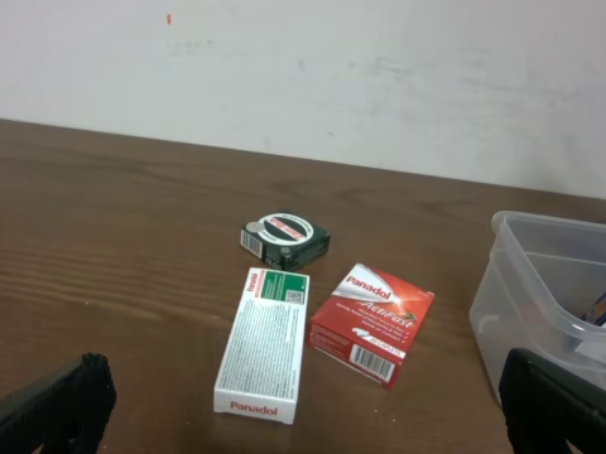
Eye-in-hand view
- sensor-to-spot at x=236, y=140 distance: 597 millimeters
- the spot at x=178, y=357 depth (from camera): 286 millimeters
- d(the spot at x=244, y=327, the spot at x=178, y=357): 51 millimeters
- viewer distance to the spot at x=457, y=35: 512 millimeters
- the spot at x=244, y=327 depth (from camera): 286 millimeters
